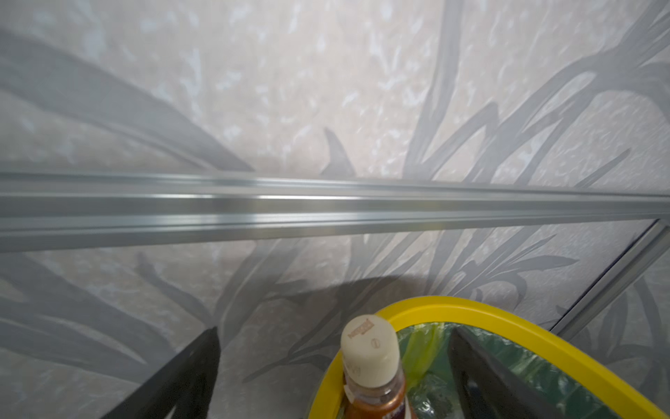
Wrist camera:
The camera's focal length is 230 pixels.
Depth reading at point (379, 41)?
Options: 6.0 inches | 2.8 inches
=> 6.0 inches
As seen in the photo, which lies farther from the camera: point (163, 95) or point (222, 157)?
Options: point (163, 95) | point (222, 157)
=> point (222, 157)
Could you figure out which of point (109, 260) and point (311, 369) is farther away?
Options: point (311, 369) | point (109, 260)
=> point (311, 369)
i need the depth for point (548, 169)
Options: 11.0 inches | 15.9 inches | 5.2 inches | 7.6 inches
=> 11.0 inches
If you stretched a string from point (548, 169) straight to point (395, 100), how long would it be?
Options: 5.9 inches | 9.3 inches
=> 9.3 inches
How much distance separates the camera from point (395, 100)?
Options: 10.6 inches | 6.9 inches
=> 6.9 inches
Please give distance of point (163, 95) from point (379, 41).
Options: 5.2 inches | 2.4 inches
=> 5.2 inches
